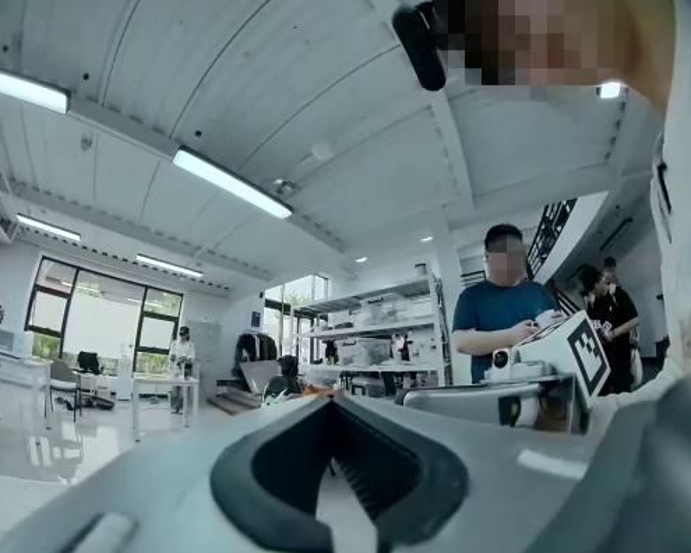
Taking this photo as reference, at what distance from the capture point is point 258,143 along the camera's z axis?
5.419 ft

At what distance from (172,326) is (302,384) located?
14.513 ft

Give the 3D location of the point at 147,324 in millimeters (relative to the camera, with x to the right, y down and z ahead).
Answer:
(-4562, 1062, 3584)

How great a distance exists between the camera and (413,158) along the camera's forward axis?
1942 mm

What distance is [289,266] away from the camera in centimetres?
416.6

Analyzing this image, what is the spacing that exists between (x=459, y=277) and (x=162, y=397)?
5.893 meters

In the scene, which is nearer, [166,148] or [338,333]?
[166,148]

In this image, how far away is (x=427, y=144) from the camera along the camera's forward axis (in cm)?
178.5

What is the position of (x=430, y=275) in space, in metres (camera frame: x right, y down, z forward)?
(0.836, -0.012, 2.011)

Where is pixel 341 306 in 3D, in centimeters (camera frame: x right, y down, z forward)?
(-5.9, 44.3, 307.2)

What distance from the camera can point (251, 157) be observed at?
178.1 cm

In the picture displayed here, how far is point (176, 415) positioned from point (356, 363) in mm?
3308

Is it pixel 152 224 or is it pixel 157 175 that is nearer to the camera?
pixel 157 175

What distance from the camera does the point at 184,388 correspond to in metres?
2.304

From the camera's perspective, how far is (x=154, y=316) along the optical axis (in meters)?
3.757

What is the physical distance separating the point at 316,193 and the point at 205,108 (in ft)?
4.633

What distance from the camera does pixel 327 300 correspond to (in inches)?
109.39

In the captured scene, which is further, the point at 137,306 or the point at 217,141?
the point at 137,306

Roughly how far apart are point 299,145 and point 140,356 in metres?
5.344

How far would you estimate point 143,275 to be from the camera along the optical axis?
356.9 centimetres

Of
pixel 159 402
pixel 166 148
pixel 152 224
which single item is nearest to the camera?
pixel 166 148

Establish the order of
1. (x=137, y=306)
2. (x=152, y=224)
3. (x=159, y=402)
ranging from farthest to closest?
(x=137, y=306), (x=159, y=402), (x=152, y=224)

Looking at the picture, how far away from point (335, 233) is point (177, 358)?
3.417m
